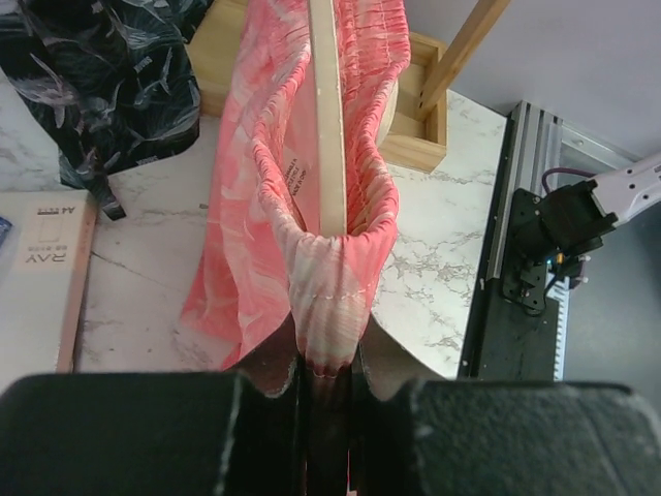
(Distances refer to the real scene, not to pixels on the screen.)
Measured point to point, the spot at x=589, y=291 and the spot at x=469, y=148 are 29.8 cm apart.
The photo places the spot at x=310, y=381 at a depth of 8.5 cm.
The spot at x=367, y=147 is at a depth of 10.4 cm.
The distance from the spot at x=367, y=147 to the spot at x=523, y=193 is 63.1 cm.
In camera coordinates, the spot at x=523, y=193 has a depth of 65.7 cm.
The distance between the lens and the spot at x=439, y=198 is 62.0 cm.
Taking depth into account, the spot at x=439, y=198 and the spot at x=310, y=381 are 56.9 cm apart.
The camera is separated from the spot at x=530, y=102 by 76.1 cm.
